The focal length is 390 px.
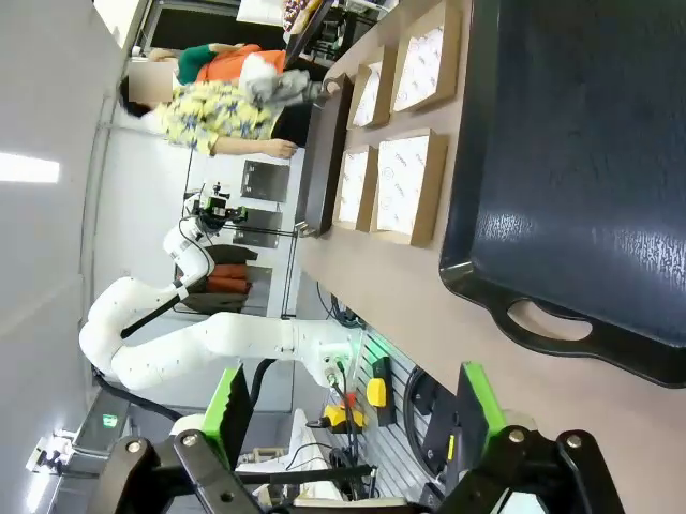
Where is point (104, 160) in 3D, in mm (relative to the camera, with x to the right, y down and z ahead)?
(-2643, -1166, 3618)

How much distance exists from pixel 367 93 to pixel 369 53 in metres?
0.133

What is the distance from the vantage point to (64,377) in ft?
10.051

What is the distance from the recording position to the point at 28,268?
2252 mm

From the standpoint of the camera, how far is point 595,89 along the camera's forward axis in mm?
236

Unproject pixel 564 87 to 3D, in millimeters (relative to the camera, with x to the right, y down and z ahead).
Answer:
(186, -151, 268)

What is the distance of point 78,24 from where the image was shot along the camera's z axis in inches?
82.72

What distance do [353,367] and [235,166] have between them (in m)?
3.632

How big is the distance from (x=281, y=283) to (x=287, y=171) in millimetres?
1275

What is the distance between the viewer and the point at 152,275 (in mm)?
4029

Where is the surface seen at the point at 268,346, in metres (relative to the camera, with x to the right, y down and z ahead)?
(-0.190, 0.204, 0.953)

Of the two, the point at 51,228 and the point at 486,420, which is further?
the point at 51,228

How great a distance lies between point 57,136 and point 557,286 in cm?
343.0

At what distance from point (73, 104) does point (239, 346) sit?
3.042 m

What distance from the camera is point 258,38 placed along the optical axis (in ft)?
12.793

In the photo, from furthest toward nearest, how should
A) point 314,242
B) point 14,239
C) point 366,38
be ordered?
point 14,239
point 314,242
point 366,38

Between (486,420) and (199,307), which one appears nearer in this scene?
(486,420)

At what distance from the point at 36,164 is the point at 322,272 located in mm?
2660

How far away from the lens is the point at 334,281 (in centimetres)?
79.7

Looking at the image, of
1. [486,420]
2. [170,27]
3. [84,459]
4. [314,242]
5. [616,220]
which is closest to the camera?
[486,420]

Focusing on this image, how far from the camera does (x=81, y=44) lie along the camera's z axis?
2.307 meters

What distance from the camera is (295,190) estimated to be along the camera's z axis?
434.1 cm

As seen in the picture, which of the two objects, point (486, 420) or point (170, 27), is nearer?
point (486, 420)
